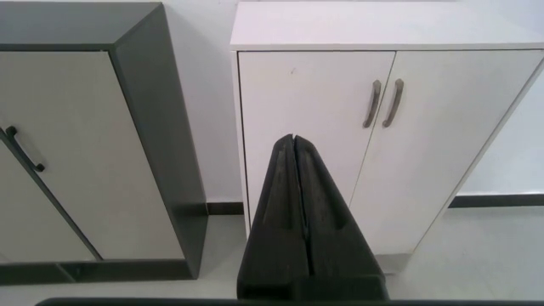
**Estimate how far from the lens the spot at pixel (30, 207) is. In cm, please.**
62.1

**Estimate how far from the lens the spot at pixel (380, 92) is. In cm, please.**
46.8

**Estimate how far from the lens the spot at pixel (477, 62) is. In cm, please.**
44.0

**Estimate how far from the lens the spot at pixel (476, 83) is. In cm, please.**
46.3

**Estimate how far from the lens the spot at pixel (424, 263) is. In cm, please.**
91.9

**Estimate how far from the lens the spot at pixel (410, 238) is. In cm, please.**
76.3

